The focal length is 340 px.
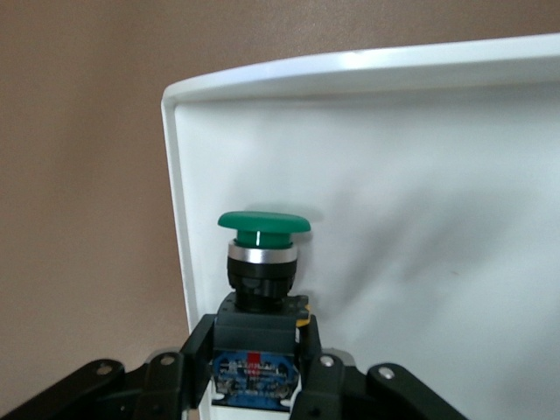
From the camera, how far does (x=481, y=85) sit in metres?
0.153

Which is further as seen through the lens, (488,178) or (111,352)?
(111,352)

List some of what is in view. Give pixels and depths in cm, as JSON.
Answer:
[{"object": "button", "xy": [262, 262], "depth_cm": 14.5}]

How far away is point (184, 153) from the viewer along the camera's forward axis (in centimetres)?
18.6

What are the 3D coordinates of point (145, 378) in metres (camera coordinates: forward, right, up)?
(0.109, -0.044, -0.054)

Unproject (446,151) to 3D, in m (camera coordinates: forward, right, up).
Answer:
(0.165, 0.080, 0.029)

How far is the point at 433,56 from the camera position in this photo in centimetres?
10.8

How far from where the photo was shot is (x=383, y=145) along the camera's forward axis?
170 mm

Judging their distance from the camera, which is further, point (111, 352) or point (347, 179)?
point (111, 352)

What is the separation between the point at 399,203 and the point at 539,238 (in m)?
0.069

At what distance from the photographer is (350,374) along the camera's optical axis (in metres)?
0.116

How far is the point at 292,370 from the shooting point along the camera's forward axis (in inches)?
5.27

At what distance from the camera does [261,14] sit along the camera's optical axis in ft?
0.629

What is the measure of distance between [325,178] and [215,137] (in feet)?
0.207

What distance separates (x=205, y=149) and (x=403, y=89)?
10.6cm

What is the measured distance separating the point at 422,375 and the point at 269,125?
0.168 m

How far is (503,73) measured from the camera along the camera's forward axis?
0.129 m

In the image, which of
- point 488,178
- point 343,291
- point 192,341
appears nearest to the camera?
point 192,341
